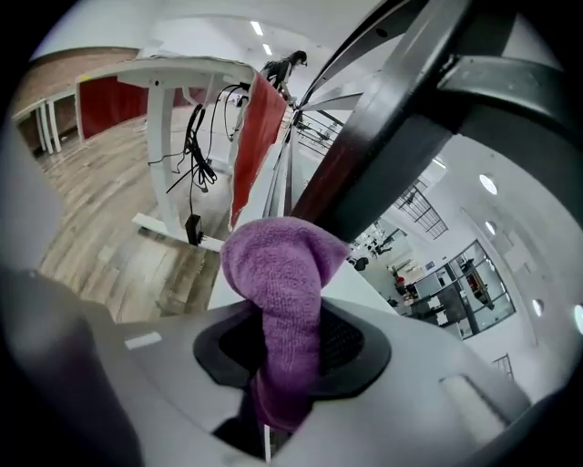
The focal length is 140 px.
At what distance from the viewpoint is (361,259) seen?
4.12 metres

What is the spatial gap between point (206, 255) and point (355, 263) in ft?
14.29

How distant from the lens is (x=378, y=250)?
266.06 inches

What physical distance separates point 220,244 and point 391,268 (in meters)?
8.10

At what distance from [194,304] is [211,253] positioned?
0.908ft

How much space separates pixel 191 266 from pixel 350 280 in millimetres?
1973

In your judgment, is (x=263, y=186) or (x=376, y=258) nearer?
(x=263, y=186)

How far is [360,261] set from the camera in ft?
13.36

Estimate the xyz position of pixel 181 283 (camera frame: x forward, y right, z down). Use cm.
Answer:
(50.6, -52.5, 25.0)

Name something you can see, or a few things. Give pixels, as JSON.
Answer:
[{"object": "purple terry cloth", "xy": [278, 275]}]

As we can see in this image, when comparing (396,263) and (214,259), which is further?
(396,263)

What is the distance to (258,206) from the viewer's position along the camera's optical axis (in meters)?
0.97

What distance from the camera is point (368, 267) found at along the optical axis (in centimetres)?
534.2

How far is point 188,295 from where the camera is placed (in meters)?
0.49

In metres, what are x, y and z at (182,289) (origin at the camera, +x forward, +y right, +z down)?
(0.491, -0.511, 0.274)

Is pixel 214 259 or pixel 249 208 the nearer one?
pixel 214 259

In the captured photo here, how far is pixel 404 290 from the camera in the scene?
515.6 centimetres

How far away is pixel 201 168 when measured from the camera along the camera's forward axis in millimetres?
253
